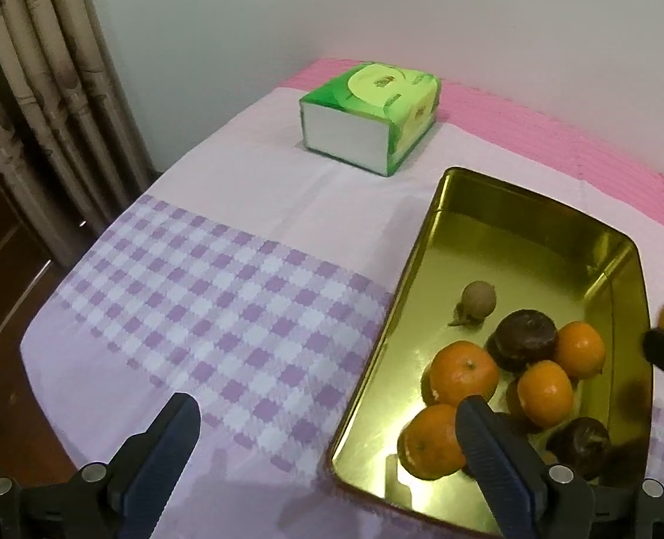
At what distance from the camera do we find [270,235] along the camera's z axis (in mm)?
283

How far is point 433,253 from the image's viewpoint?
0.880ft

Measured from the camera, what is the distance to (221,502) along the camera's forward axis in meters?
0.165

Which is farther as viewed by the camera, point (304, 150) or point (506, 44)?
point (506, 44)

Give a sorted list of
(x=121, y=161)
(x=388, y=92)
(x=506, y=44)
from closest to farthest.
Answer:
(x=388, y=92) < (x=506, y=44) < (x=121, y=161)

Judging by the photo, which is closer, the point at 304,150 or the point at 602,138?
the point at 304,150

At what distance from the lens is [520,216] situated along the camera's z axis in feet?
0.864

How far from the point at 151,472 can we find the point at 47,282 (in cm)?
129.5

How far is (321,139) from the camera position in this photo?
334 millimetres

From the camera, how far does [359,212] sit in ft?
0.970

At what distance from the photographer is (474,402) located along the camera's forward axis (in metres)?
0.101

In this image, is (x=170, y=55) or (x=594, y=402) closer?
(x=594, y=402)

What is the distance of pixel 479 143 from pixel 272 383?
1.079ft

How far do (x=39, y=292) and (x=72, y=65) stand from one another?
75.6 centimetres

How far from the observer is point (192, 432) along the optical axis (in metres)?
0.096

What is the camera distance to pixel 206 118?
772mm

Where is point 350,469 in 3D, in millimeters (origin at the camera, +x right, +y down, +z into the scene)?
(11, 110, 178)

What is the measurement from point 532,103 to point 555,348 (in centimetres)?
39.6

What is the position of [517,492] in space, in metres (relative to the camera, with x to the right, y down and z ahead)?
(0.043, 0.049, 0.063)

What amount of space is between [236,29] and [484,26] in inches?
17.04

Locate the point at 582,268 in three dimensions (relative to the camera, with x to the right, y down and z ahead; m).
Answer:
(0.214, -0.005, 0.257)

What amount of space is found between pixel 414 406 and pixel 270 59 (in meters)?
0.624

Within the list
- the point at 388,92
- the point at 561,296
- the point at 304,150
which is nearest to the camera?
the point at 561,296
